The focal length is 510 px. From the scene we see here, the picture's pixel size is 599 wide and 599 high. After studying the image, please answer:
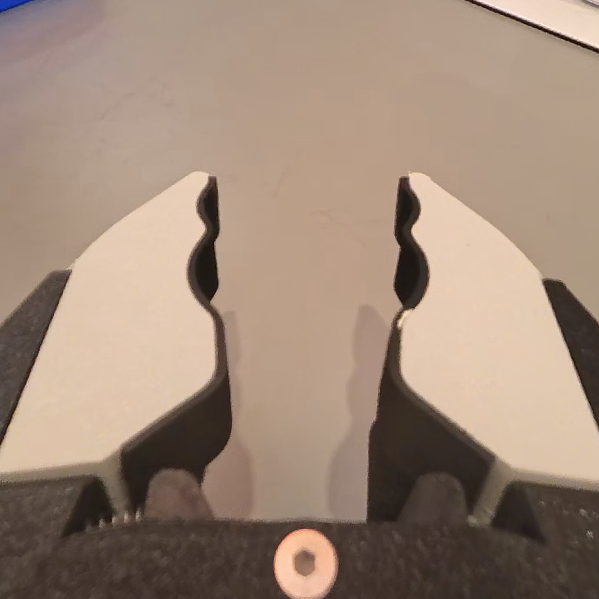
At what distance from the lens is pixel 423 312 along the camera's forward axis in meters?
0.09

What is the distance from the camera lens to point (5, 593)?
0.174 feet

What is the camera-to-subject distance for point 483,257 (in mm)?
96

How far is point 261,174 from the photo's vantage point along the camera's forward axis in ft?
0.90

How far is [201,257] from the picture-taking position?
97 mm

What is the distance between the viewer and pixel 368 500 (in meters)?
0.18

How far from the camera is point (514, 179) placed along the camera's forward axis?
9.73 inches

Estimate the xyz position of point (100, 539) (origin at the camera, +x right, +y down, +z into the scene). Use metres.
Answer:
(-0.020, 0.023, 0.056)

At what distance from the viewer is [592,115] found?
26.5 cm

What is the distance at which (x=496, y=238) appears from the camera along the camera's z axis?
0.10 m
